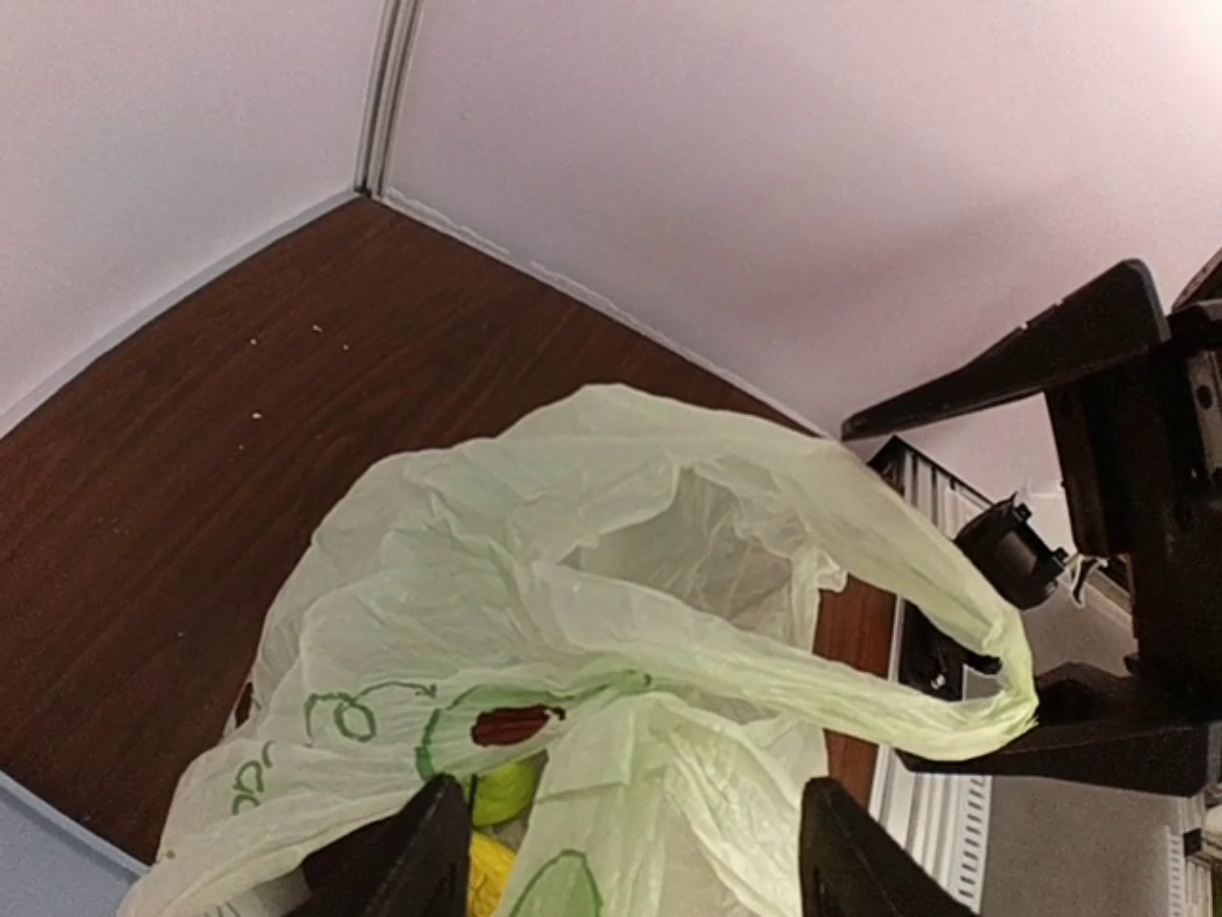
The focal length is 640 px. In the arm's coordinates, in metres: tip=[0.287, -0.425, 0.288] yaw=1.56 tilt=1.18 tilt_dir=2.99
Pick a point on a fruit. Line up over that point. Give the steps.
Fruit: pixel (501, 789)
Going straight down, the gripper lands at: (465, 903)
Gap right in the image ≈ 0.008 m
Gap up in the image ≈ 0.058 m
Image right, in the arm's axes = (cos(yaw), sin(yaw)) = (cos(1.56), sin(1.56)) = (0.011, 1.000)
Image up, in the arm's axes = (-sin(yaw), cos(yaw)) = (-1.000, 0.011)
Move = gap right × image right + gap up × image up = 0.008 × (0.011, 1.000) + 0.058 × (-1.000, 0.011) = (-0.058, 0.009) m
Target = tip + move = (0.287, -0.425) + (-0.058, 0.009) = (0.229, -0.416) m
Distance to move = √((-0.058)² + 0.009²) = 0.059 m
Already lined up (within 0.02 m)? 0.059 ≥ 0.02, so no
